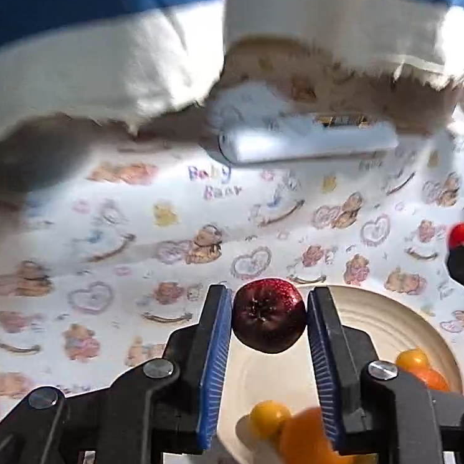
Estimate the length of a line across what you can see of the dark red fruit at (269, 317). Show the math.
Actual size ≈ 2.5 cm
Endpoints: (269, 278), (269, 354)
Apparent size = 354 − 278 = 76 px
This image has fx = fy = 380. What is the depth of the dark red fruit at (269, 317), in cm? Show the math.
Depth = focal length × actual size ÷ apparent size = 380 × 2.5 ÷ 76 = 12.5 cm
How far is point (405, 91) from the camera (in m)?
0.355
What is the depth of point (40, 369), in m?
0.246
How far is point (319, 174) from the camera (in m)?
0.295
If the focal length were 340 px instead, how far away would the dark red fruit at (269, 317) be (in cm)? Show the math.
Depth = focal length × actual size ÷ apparent size = 340 × 2.5 ÷ 76 = 11.2 cm
